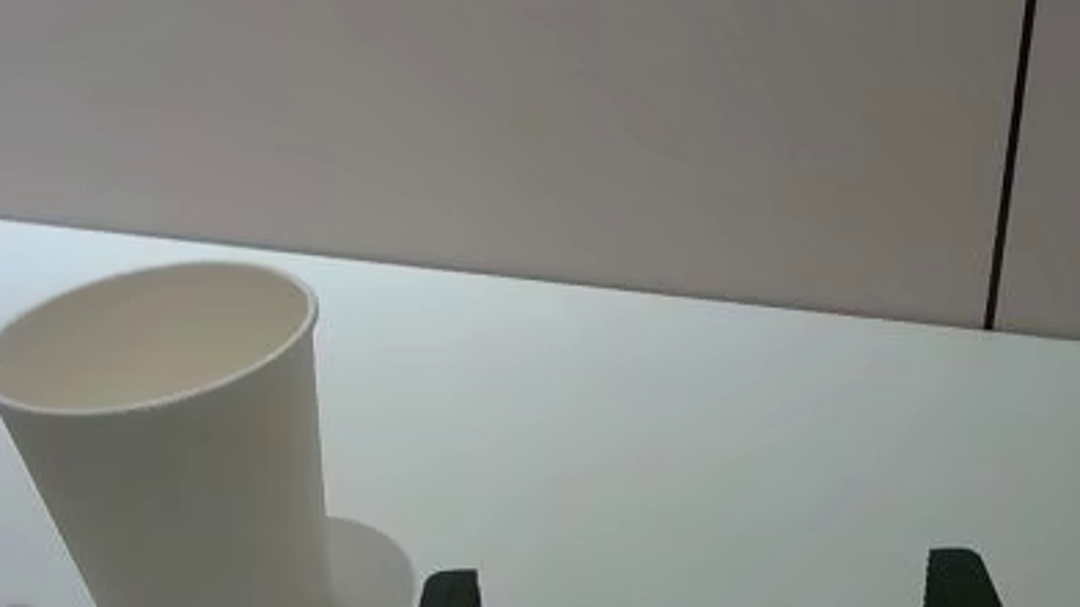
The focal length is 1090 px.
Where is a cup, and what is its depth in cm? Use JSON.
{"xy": [166, 471], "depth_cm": 27.6}
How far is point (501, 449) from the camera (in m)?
0.44
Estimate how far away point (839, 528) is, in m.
0.39
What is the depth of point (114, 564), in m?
0.29
